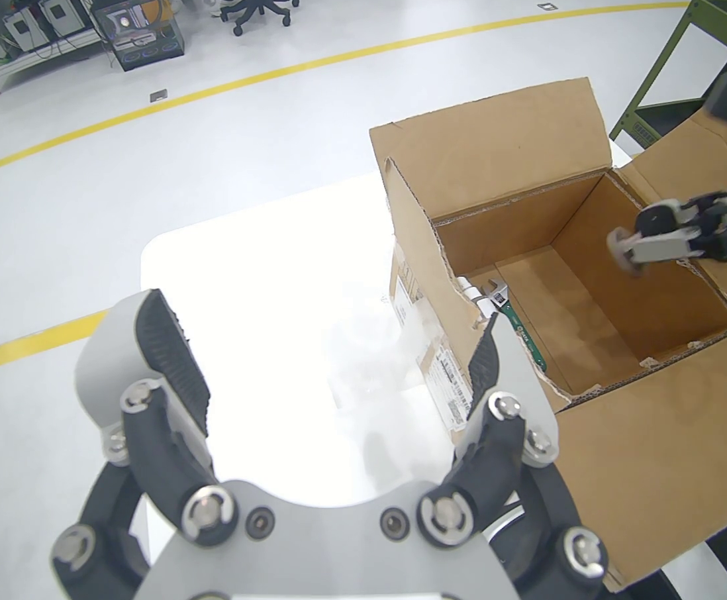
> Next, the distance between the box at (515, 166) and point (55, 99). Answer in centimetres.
Straight line: 308.9 cm.
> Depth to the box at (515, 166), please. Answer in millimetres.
I'd say 402 mm.
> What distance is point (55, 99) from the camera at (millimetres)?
Approximately 1901 mm.
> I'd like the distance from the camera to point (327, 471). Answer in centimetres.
Around 40.4 cm.
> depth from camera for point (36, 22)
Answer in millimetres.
I'd estimate 1812 mm.
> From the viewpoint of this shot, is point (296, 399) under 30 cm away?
No
